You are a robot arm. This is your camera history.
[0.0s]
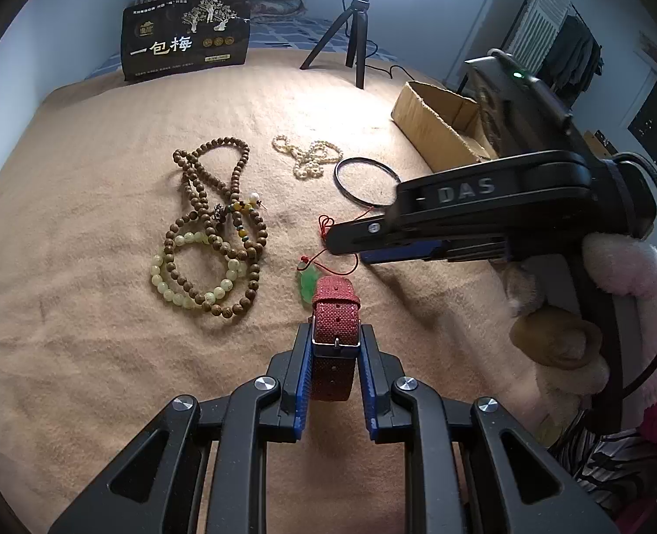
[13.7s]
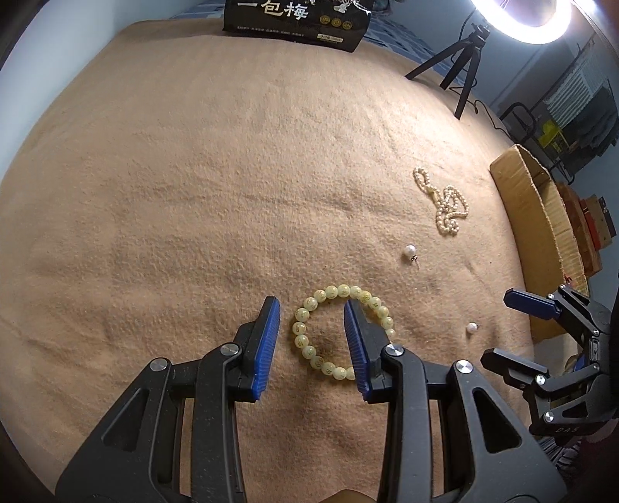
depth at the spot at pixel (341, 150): 18.7 cm
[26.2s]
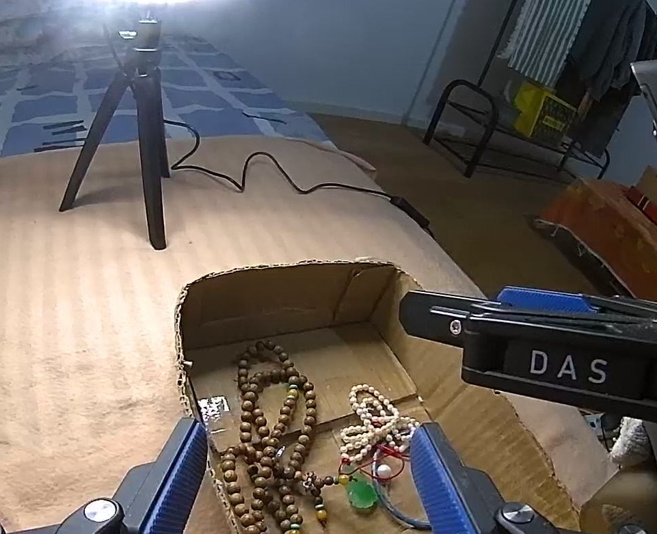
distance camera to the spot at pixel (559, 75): 178.9 cm
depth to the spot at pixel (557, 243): 150.4 cm
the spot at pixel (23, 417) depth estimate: 19.3 cm
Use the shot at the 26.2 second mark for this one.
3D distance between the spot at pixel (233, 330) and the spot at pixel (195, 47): 117.0 cm
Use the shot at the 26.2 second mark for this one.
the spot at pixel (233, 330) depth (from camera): 27.7 cm
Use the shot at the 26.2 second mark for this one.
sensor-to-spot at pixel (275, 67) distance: 164.1 cm
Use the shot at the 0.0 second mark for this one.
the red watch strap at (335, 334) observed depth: 10.5 cm
